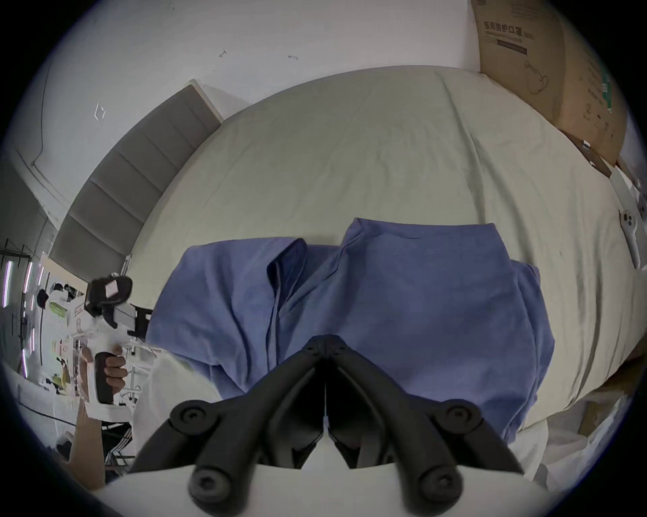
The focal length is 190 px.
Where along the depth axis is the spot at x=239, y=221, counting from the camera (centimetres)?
I'd estimate 27.7 cm.

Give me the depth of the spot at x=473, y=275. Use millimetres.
Close to 135 mm.

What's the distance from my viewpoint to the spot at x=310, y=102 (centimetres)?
Around 46.1 cm.

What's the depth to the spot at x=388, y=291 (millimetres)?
I'd say 157 mm.

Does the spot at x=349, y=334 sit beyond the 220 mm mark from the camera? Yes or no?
no

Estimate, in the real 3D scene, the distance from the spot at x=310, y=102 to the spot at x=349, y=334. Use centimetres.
About 62.9 cm apart.

